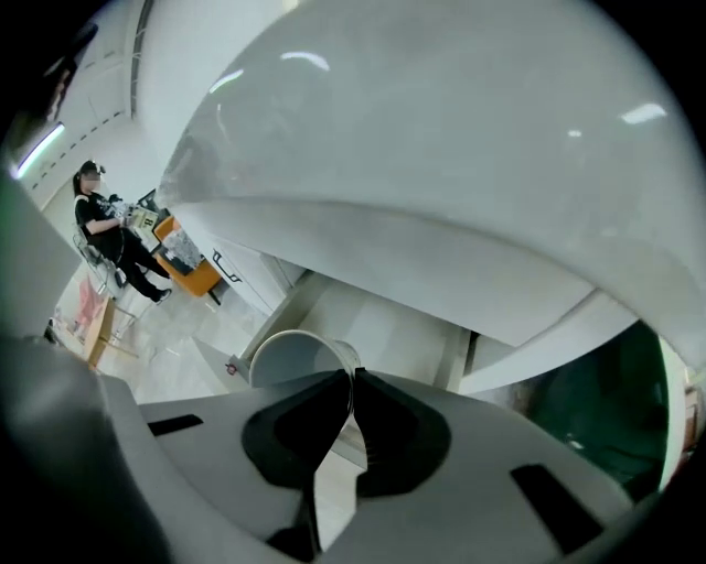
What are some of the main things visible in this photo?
A gripper, a round container, an open drawer, a seated person, an orange chair
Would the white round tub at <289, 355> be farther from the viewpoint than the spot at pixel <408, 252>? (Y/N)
Y.
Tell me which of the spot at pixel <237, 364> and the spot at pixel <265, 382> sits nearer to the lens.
Between the spot at pixel <237, 364> and the spot at pixel <265, 382>, the one that comes first in depth is the spot at pixel <265, 382>.
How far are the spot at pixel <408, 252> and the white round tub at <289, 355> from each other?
The vector from the spot at pixel <408, 252> to the white round tub at <289, 355> has a length of 4.5in.
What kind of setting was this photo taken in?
An indoor room with white cabinets
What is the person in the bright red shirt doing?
The person's shirt is black, not bright red, and they are sitting down.
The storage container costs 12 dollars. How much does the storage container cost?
The storage container costs 12 dollars.
